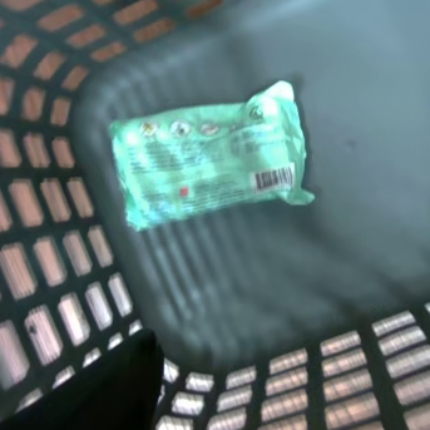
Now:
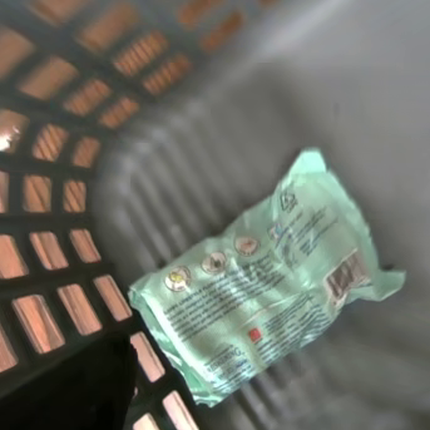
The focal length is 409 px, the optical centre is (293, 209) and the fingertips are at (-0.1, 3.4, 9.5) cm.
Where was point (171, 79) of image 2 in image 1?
[154, 35]
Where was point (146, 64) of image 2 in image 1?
[138, 20]
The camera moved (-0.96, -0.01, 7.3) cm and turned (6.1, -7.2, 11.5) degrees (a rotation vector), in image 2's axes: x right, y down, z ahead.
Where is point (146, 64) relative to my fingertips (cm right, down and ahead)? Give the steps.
Same point in image 1: (138, 20)
Lens distortion: small
With the camera's turn undone = (138, 20) rotated by (-6.1, 7.2, -11.5) degrees = (171, 103)
Disparity in y = 103 - 64 = 39 px
Pixels from centre = 103 - 209 = -106 px
Depth = (focal length × move down - pixels from centre × move ahead) / disparity = (409 × (-0.01) - (-106) × 7.3) / 39 = (-4.09 - (-773.8)) / 39 = 769.71 / 39 = 19.7 cm
Right of the camera = (x - centre x) × depth / focal length = (146 - 293) × 19.7 / 409 = -7.1 cm
Down from the camera = (y - centre y) × depth / focal length = (64 - 209) × 19.7 / 409 = -7.0 cm
Offset = (right, down, depth) - fingertips = (-7.1, -7.0, 19.7) - (-0.1, 3.4, 9.5) = (-7.0, -10.4, 10.2) cm
Would closing now pinch that exact spot? no
